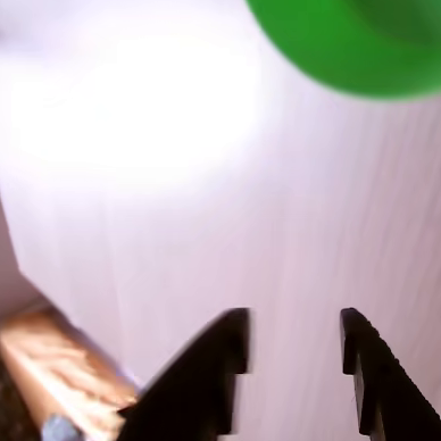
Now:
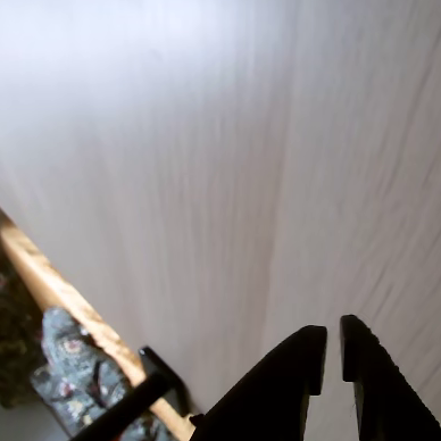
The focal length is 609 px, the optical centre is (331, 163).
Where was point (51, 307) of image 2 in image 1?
[51, 415]
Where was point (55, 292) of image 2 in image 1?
[55, 399]
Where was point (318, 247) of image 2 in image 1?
out of view
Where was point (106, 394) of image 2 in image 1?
out of view
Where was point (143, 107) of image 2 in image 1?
[339, 217]
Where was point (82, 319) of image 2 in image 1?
[86, 427]
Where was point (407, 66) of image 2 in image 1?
out of view
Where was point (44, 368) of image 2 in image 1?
out of view
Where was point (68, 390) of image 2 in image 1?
out of view
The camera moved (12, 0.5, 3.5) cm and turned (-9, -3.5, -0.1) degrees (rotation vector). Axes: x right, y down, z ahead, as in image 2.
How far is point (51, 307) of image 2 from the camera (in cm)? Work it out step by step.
Match in image 1: (51, 415)
Lens distortion: too large to triangulate
Estimated depth ≈ 148.9 cm
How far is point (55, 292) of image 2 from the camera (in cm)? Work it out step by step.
Match in image 1: (55, 399)
Lens distortion: too large to triangulate
Estimated depth ≈ 144.4 cm
